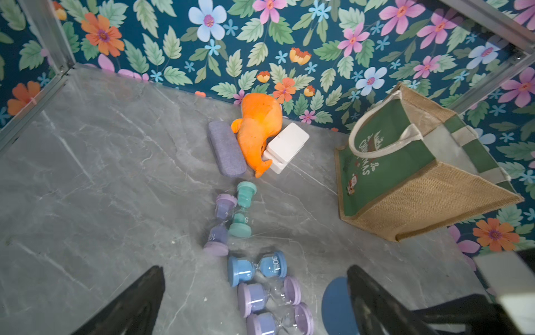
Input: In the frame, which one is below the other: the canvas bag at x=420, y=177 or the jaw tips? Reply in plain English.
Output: The jaw tips appear below the canvas bag at x=420, y=177 in the frame.
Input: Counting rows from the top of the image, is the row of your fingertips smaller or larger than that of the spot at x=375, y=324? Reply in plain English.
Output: The row number is smaller for the fingertips.
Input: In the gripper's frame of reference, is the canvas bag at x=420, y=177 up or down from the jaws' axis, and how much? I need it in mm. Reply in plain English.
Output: The gripper should go 76mm down.
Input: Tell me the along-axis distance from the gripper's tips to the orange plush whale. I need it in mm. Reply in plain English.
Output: 398mm more.
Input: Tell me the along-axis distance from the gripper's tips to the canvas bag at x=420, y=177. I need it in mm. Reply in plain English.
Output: 228mm more.
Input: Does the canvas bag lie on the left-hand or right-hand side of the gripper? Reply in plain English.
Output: I'm going with right.
